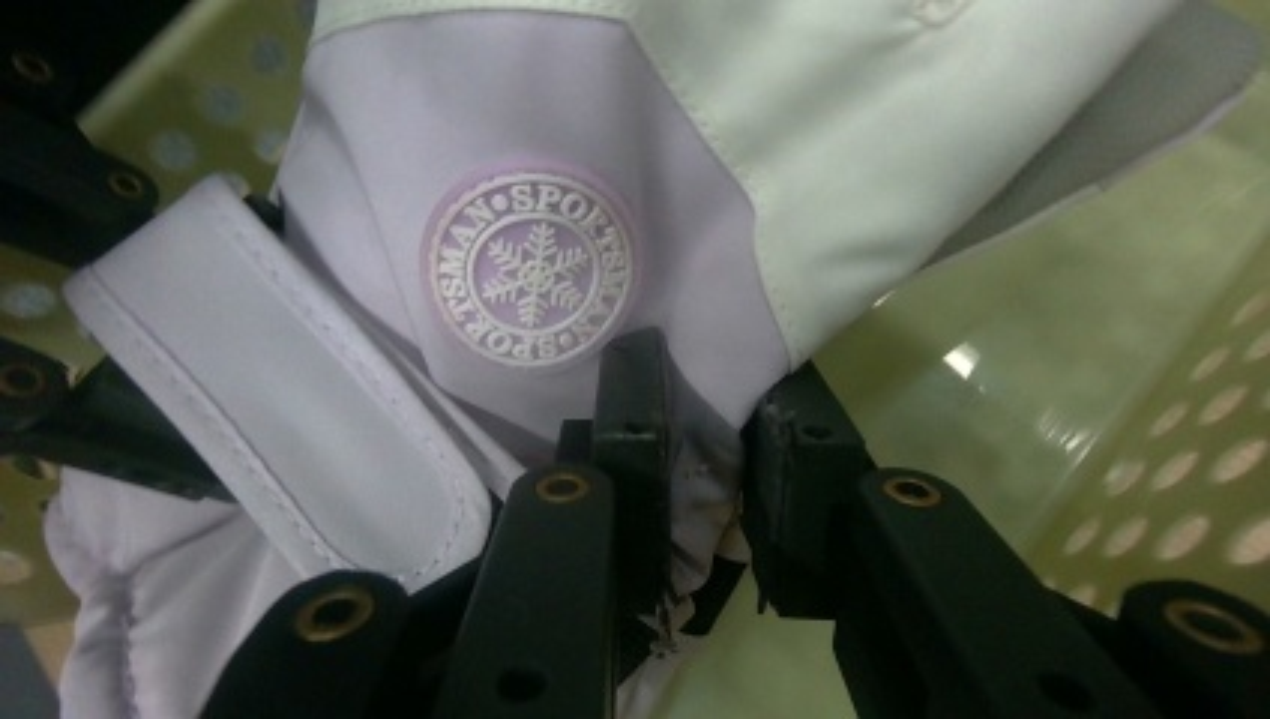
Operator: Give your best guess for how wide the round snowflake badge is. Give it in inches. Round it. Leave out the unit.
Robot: 1
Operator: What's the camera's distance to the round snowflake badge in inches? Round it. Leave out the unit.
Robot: 3
